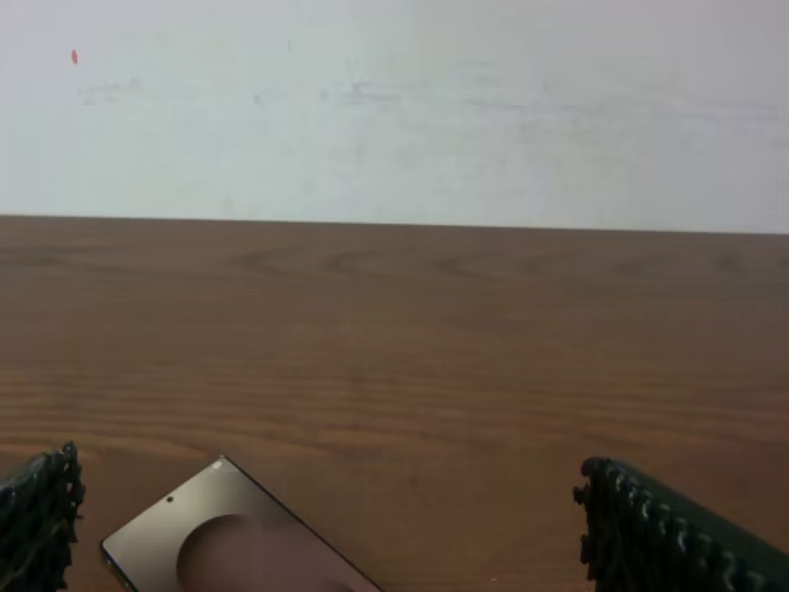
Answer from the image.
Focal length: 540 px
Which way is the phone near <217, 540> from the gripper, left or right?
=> left
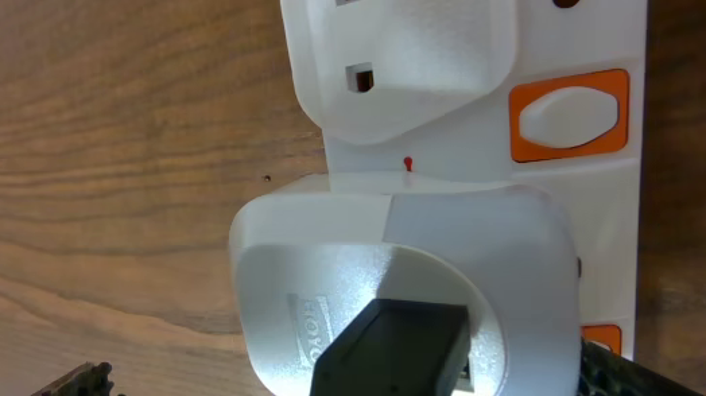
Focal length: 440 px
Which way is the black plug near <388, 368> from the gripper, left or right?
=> right
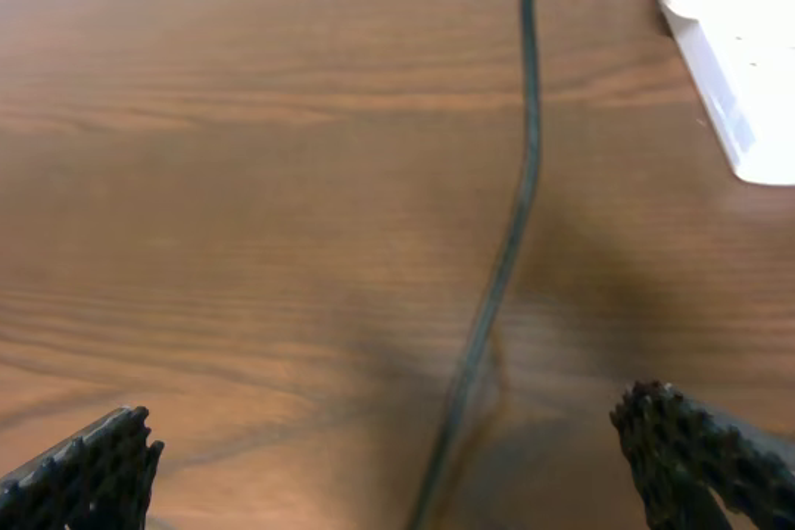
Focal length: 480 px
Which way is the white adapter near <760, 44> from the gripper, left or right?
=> right
